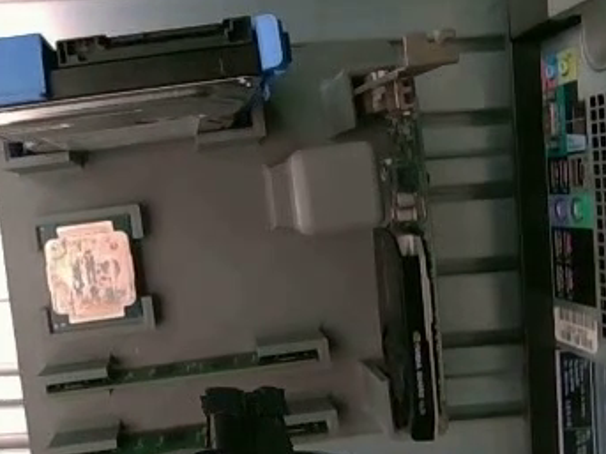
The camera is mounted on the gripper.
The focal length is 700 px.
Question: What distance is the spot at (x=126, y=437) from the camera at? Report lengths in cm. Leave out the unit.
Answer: 35.6

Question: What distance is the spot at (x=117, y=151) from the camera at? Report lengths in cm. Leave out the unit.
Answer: 35.2

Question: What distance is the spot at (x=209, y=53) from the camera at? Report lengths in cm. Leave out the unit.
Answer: 21.5

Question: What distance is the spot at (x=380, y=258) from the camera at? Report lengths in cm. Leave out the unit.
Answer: 33.6

